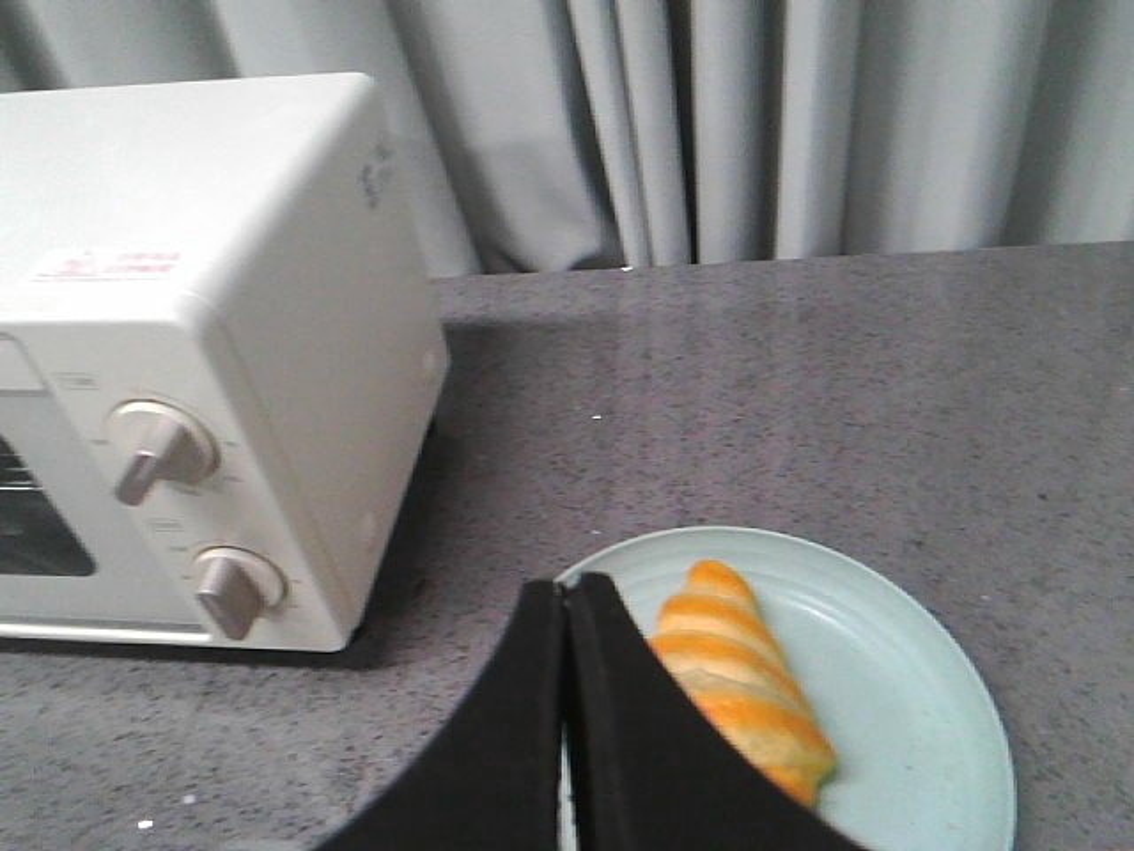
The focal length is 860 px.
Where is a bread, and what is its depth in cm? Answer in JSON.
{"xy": [714, 642], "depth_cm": 34.2}
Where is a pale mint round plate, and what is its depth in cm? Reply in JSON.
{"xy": [924, 780], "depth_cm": 33.2}
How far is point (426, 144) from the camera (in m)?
0.617
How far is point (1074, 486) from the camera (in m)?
0.437
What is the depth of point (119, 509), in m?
0.336
